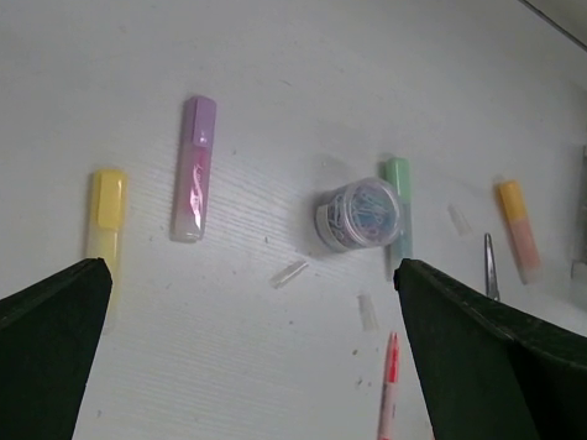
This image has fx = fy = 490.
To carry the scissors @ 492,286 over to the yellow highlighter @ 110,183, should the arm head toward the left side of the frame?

Yes

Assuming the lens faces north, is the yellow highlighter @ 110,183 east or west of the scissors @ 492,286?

West

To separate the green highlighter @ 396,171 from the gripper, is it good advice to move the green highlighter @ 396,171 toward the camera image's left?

No

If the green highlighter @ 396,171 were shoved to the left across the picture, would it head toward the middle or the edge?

The middle

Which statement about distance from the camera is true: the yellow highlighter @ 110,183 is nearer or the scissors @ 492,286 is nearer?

The yellow highlighter is nearer

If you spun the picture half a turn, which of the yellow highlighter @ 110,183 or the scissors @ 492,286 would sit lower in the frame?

The yellow highlighter

